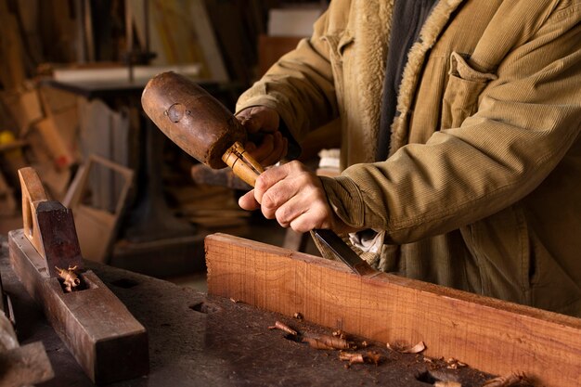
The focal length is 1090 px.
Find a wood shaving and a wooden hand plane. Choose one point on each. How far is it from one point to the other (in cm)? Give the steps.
Wood shaving: pixel (328, 341), depth ≈ 130.2 cm
Wooden hand plane: pixel (73, 290), depth ≈ 132.2 cm
Difference in the image plane ≈ 31.3 cm
Depth difference = 132.2 − 130.2 = 2.0 cm
Straight-line distance = √(difference in the image plane² + depth difference²) = √(31.3² + 2.0²) = 31.4 cm
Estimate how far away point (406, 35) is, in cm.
153.7
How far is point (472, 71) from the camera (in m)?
1.432
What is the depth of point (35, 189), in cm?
143.6
